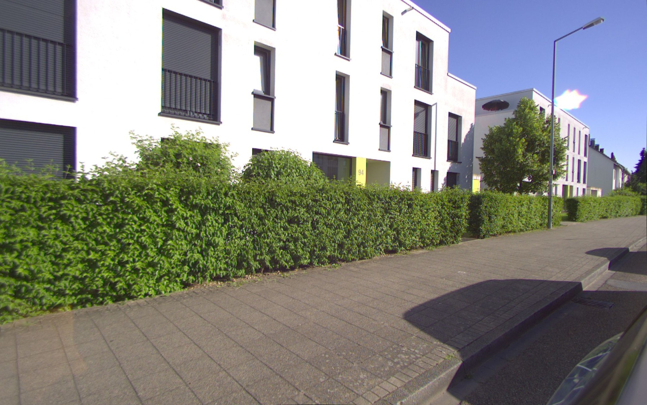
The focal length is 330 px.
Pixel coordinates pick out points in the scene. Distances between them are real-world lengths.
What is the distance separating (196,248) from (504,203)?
10.7 meters

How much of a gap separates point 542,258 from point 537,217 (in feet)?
26.5

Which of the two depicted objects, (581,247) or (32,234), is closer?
(32,234)

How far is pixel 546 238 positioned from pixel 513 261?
5107mm

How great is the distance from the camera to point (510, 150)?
16.6 m

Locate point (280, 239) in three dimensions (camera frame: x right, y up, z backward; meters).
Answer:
(-0.65, -0.66, -5.64)

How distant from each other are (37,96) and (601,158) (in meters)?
63.9

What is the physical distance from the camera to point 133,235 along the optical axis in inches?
162

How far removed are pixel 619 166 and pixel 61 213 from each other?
66.5 meters

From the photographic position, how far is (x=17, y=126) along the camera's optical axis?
6194 mm

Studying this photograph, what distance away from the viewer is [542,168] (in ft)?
52.5

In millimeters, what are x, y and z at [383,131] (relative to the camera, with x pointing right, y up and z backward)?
(2538, 2522, -13138)

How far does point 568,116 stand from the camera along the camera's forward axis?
3035 centimetres

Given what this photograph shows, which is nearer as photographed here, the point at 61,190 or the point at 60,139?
the point at 61,190

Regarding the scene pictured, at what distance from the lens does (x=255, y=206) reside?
5.25m

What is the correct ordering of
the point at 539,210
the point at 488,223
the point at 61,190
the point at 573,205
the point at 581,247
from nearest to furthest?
1. the point at 61,190
2. the point at 581,247
3. the point at 488,223
4. the point at 539,210
5. the point at 573,205

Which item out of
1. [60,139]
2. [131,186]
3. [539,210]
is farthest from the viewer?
[539,210]

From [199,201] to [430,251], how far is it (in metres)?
5.49

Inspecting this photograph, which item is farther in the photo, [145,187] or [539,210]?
[539,210]

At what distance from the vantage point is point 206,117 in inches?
337

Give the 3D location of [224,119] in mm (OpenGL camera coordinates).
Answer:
(-2458, 1961, -8694)

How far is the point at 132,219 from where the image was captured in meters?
4.06

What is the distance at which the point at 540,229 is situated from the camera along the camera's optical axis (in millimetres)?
13795
